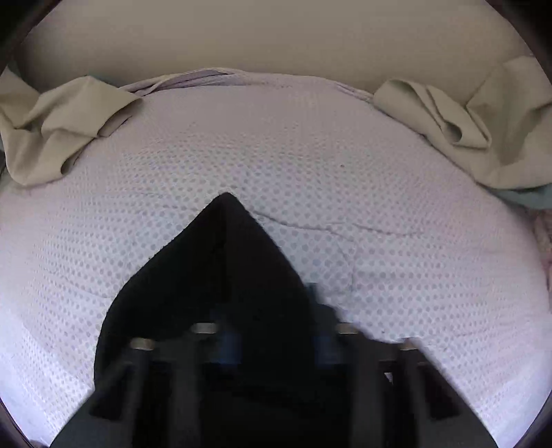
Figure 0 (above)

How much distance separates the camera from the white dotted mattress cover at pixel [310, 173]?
6.1 inches
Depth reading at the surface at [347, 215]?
5.4 inches
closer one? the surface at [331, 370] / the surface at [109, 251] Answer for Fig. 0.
the surface at [331, 370]
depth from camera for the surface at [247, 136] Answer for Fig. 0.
6.8 inches
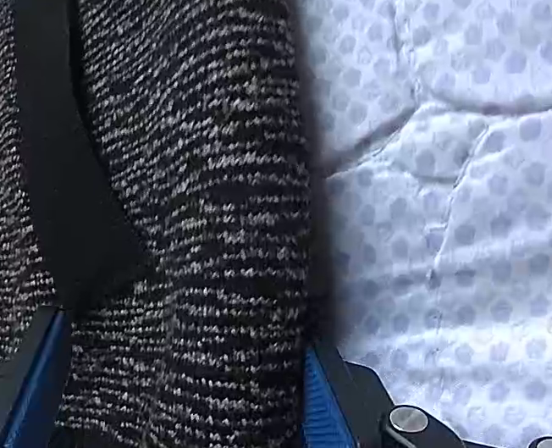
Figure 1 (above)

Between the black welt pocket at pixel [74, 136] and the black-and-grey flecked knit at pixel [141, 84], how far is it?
1.2 inches
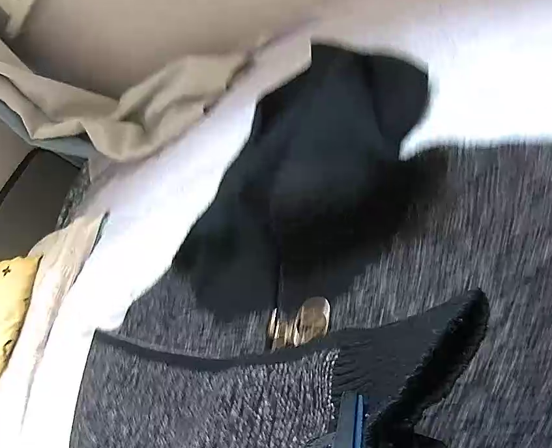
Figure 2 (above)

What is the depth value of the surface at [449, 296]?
6.6 inches
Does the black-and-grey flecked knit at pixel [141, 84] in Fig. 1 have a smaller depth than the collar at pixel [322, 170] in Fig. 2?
yes
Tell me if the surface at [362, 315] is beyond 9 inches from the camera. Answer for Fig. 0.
no
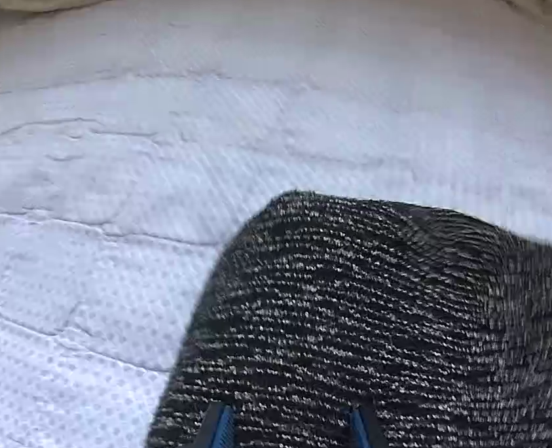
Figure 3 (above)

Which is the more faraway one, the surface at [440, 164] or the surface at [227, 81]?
the surface at [227, 81]
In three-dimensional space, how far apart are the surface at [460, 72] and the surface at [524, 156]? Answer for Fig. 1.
0.8 inches
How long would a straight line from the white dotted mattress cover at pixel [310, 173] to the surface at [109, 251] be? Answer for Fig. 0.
6.2 inches
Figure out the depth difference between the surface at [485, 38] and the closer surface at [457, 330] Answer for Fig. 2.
7.9 inches
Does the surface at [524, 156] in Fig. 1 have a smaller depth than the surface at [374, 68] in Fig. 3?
yes
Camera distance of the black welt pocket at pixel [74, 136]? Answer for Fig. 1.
5.6 inches
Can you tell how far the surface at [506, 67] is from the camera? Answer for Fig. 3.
10.8 inches
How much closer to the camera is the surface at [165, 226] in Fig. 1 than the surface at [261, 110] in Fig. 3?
5.2 inches
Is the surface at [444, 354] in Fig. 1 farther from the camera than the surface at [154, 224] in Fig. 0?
no
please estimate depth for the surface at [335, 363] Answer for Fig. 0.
2.6 inches
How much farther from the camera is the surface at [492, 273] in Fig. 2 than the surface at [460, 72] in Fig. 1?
2.2 inches
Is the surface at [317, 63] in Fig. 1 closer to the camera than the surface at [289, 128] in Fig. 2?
yes
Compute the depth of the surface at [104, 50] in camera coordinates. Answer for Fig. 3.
13.3 inches
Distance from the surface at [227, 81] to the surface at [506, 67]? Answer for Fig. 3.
8.6 inches
